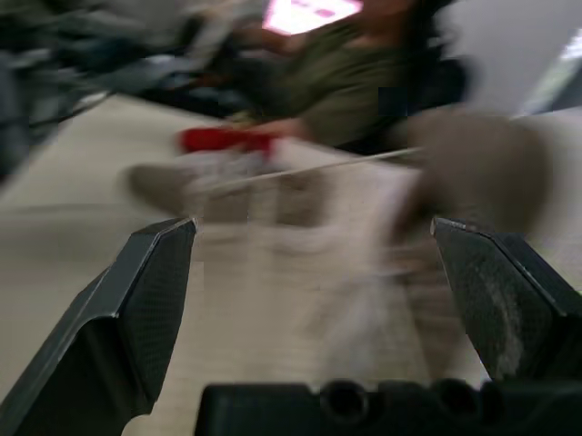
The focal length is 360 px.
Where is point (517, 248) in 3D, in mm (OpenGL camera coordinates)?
(47, -6, -73)

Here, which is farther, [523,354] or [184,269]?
[184,269]

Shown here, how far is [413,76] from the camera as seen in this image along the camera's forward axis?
850 mm

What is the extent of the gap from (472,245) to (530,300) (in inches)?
0.83

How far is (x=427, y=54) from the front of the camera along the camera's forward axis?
842 millimetres

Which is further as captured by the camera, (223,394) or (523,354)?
(523,354)

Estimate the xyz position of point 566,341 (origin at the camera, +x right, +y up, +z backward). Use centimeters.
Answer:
(4.8, -2.1, -6.1)

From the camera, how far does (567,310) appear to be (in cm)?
6.0

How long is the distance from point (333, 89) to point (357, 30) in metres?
0.15

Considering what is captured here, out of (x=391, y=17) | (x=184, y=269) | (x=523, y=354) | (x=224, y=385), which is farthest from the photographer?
(x=391, y=17)

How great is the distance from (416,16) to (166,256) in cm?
94.4

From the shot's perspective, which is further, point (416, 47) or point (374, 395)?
point (416, 47)

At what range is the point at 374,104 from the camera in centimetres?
86.9

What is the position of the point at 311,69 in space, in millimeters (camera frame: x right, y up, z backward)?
(51, 395, -937)

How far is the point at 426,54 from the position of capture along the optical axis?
2.761ft

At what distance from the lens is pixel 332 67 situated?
89.9 cm

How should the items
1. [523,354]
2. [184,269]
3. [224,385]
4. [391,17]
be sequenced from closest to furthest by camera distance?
[224,385] → [523,354] → [184,269] → [391,17]

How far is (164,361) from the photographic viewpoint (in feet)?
0.25

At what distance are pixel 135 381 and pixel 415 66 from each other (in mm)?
933

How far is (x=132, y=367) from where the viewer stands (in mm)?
63

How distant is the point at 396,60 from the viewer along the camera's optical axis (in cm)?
84.9

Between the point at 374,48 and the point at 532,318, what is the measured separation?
92.0cm
